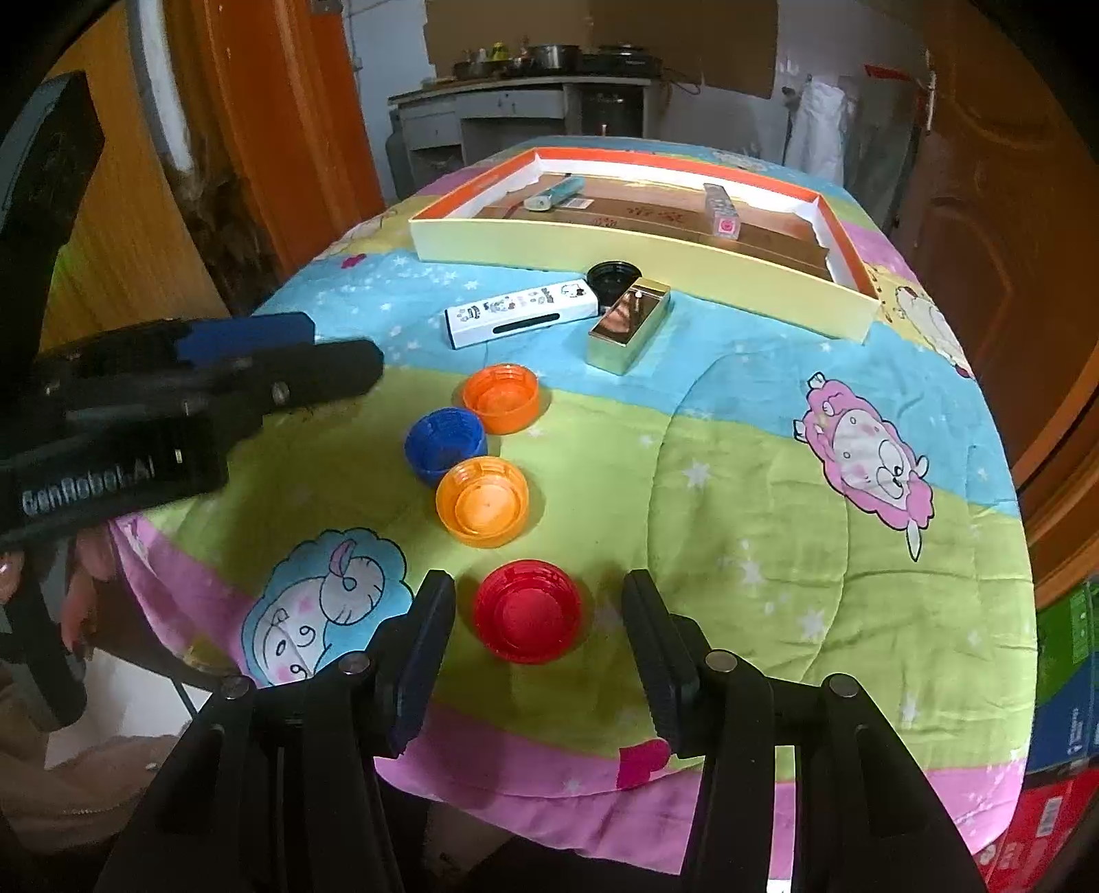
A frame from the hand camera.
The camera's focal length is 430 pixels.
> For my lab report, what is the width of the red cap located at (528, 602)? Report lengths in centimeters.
3
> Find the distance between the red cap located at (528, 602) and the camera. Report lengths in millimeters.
122
